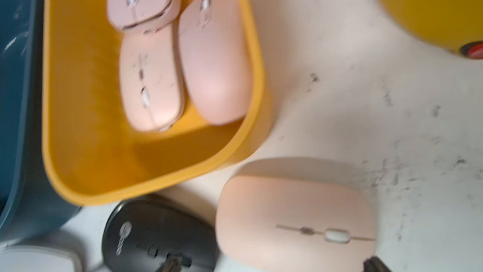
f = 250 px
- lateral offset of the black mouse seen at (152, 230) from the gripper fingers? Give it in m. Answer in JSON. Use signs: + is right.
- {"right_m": -0.090}
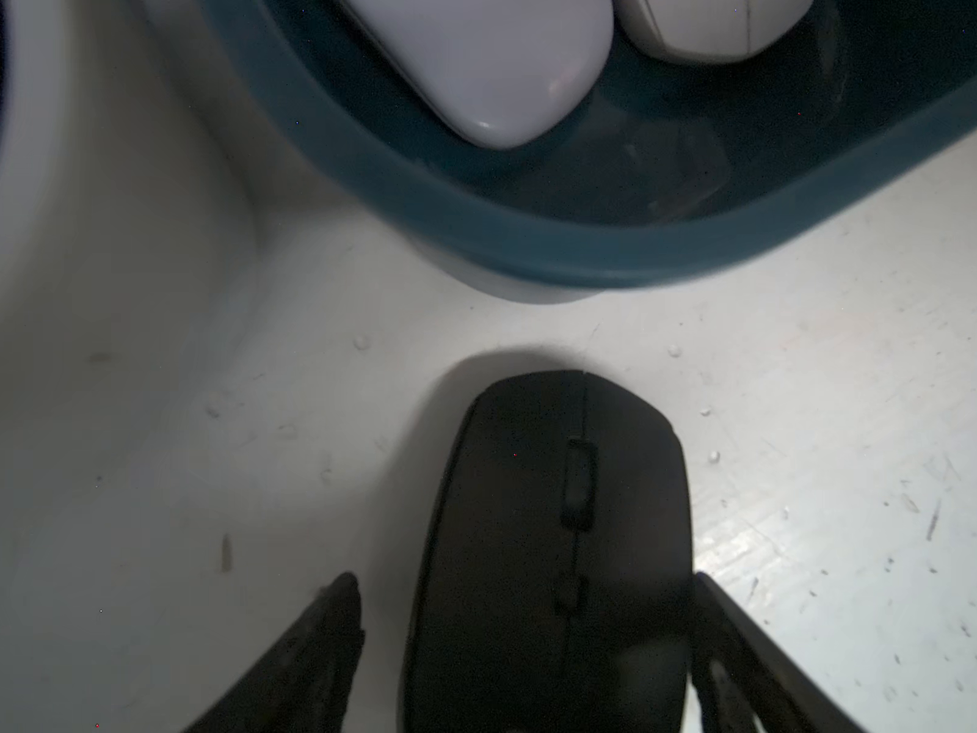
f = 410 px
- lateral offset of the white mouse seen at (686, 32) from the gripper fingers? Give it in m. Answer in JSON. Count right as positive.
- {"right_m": 0.042}
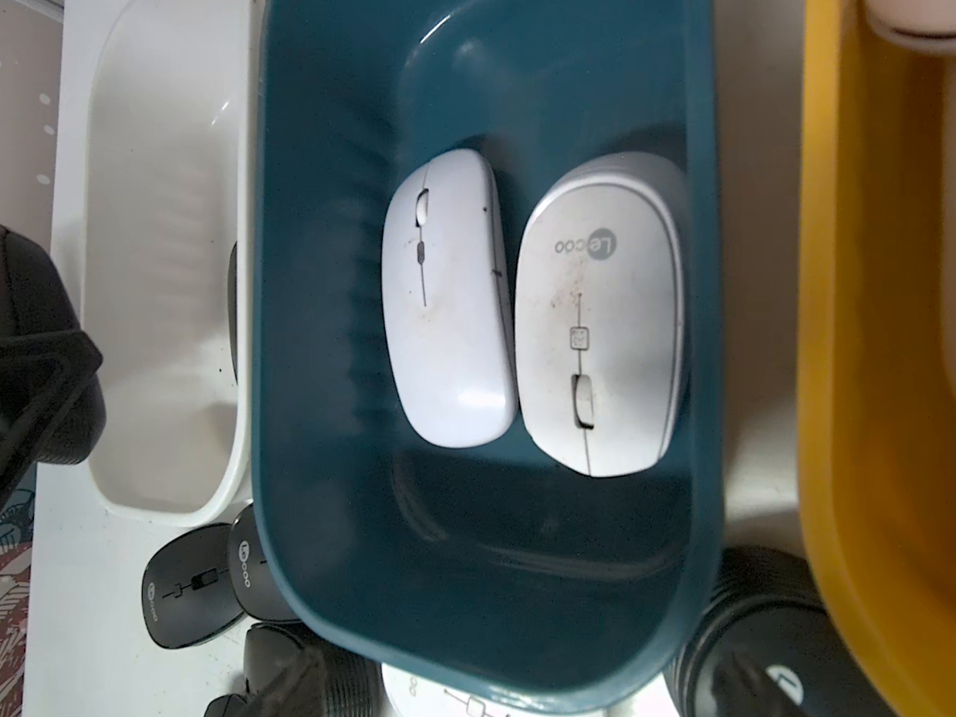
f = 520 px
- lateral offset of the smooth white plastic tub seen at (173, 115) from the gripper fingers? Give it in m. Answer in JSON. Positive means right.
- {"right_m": -0.213}
